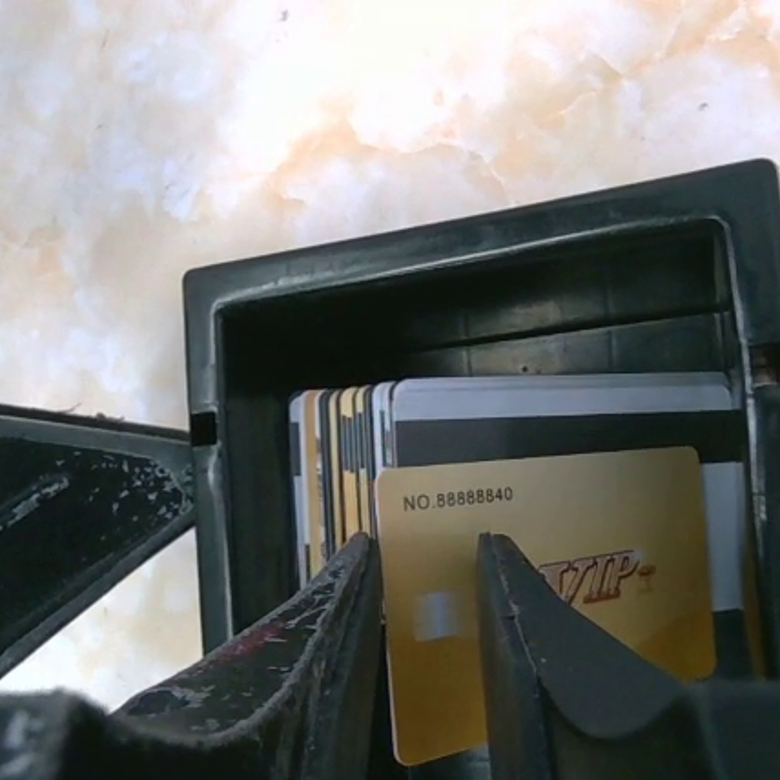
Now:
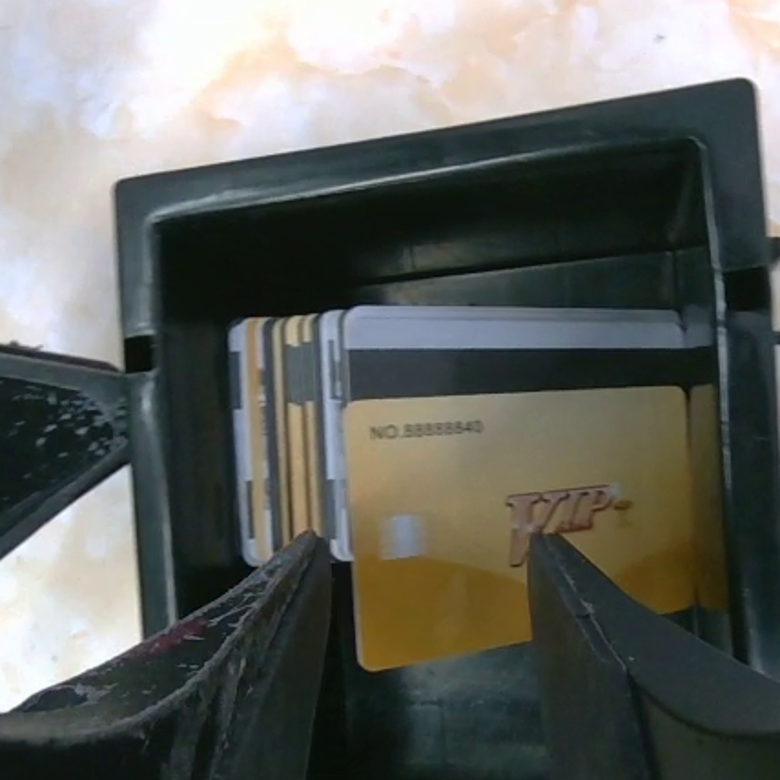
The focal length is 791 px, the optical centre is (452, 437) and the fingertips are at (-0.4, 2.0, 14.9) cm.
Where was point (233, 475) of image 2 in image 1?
[293, 538]
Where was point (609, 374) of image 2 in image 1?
[645, 438]
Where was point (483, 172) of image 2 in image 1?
[517, 254]
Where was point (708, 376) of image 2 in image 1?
[742, 442]
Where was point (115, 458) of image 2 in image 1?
[183, 520]
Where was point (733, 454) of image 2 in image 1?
[765, 523]
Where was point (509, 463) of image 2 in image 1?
[539, 531]
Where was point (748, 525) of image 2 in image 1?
out of view
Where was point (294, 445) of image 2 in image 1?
[348, 510]
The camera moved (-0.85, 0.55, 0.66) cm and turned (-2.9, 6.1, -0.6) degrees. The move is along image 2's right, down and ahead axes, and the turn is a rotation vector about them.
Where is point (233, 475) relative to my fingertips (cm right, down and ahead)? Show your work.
In image 1: (293, 538)
Lens distortion: small
With the camera's turn undone = (293, 538) rotated by (2.9, -6.1, 0.6) degrees = (203, 498)
Shift in x = 203 - 233 = -30 px
Pixels from centre = 203 - 452 = -249 px
Depth = (focal length * move right - pixels from centre * move ahead) / shift = (791 * (-0.85) - (-249) * 0.66) / (-30) = (-672.35 - (-164.34)) / (-30) = -508.01 / (-30) = 16.9 cm
Right of the camera = (x - centre x) * depth / focal length = (233 - 452) * 16.9 / 791 = -4.7 cm
Down from the camera = (y - centre y) * depth / focal length = (475 - 437) * 16.9 / 791 = 0.8 cm
Offset = (right, down, depth) - fingertips = (-4.7, 0.8, 16.9) - (-0.4, 2.0, 14.9) = (-4.3, -1.2, 2.0) cm
Between the fingers? no
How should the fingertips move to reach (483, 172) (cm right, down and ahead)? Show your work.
In image 1: (517, 254)
Lens distortion: small
With the camera's turn undone = (517, 254) rotated by (2.9, -6.1, 0.6) degrees = (435, 212)
Shift in x = 435 - 483 = -48 px
Pixels from centre = 435 - 452 = -17 px
Depth = (focal length * move right - pixels from centre * move ahead) / shift = (791 * (-0.85) - (-17) * 0.66) / (-48) = (-672.35 - (-11.22)) / (-48) = -661.13 / (-48) = 13.8 cm
Right of the camera = (x - centre x) * depth / focal length = (483 - 452) * 13.8 / 791 = 0.5 cm
Down from the camera = (y - centre y) * depth / focal length = (172 - 437) * 13.8 / 791 = -4.6 cm
Offset = (right, down, depth) - fingertips = (0.5, -4.6, 13.8) - (-0.4, 2.0, 14.9) = (0.9, -6.6, -1.1) cm
Between the fingers? no
